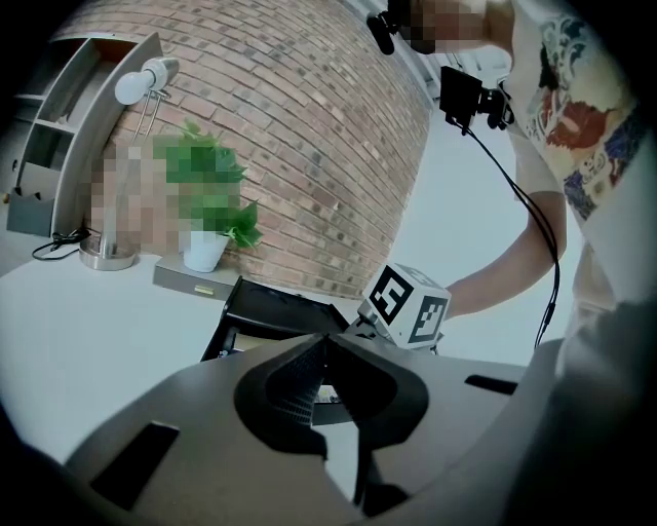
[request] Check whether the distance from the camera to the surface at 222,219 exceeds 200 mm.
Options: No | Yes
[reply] Yes
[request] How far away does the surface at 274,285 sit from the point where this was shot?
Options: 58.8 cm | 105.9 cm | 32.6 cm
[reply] 58.8 cm
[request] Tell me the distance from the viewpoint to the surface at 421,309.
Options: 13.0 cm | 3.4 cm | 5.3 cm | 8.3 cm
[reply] 13.0 cm
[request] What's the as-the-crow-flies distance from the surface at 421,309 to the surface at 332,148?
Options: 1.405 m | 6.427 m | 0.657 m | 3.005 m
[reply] 0.657 m
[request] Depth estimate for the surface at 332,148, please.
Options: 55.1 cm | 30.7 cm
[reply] 55.1 cm
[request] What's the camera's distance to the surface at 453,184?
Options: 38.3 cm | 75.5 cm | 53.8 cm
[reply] 75.5 cm
